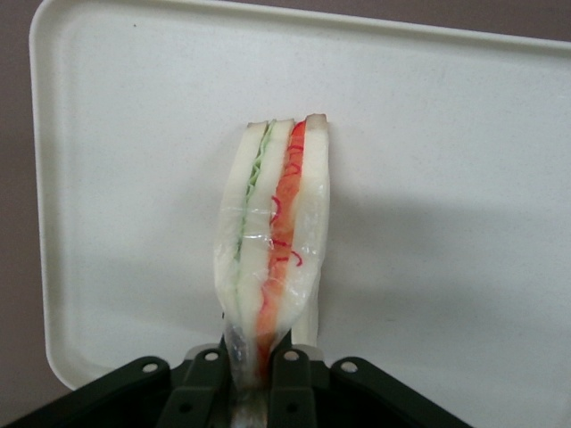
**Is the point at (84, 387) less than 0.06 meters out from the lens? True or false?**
false

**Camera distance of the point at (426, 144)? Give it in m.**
Maybe 0.200 meters.

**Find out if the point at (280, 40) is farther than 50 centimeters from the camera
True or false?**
false

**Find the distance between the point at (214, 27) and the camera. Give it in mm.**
Roughly 194 millimeters.

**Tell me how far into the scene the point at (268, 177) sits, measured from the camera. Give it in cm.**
Somewhere near 16.9 centimeters.

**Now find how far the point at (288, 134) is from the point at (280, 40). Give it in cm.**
Roughly 5.5 centimeters in a straight line.

